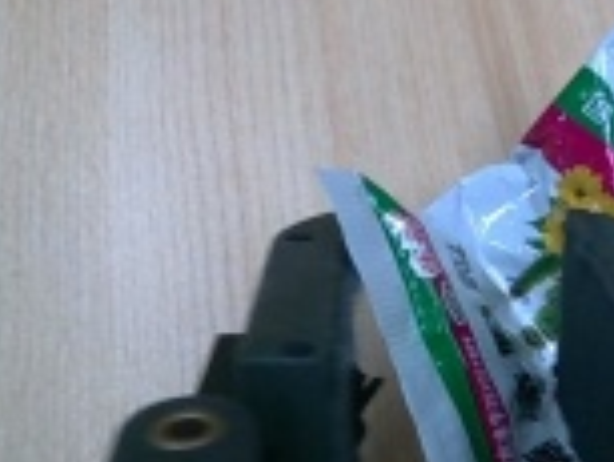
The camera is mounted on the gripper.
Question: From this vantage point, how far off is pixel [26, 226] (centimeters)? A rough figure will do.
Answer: 14 centimeters

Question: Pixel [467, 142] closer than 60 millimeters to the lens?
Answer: no

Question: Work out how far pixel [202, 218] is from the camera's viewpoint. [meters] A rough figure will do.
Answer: 0.13 meters

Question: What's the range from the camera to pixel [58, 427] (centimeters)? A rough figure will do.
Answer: 12 centimeters

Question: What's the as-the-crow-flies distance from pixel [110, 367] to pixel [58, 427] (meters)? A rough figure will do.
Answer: 0.01 meters

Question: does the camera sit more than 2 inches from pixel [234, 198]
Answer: yes

